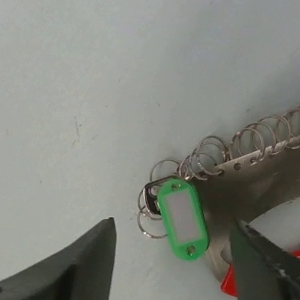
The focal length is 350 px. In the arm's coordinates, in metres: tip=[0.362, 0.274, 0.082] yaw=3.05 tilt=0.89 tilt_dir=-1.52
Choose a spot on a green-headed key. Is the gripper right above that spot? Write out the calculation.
Green-headed key: pixel (182, 219)
Where the gripper would land: (192, 213)
Offset right in the image ~ -0.006 m
Offset up in the image ~ -0.003 m
Image right, in the arm's axes = (cos(yaw), sin(yaw)) = (cos(3.05), sin(3.05)) = (-0.996, 0.091)
Image up, in the arm's axes = (-sin(yaw), cos(yaw)) = (-0.091, -0.996)
Move = offset right * image right + offset up * image up = -0.006 * (-0.996, 0.091) + (-0.003) * (-0.091, -0.996) = (0.006, 0.002) m
New position = tip + move = (0.362, 0.274) + (0.006, 0.002) = (0.368, 0.276) m
Distance to move = sqrt(0.006**2 + 0.002**2) = 0.006 m
Lined up (within 0.02 m)? 0.006 < 0.02, so yes
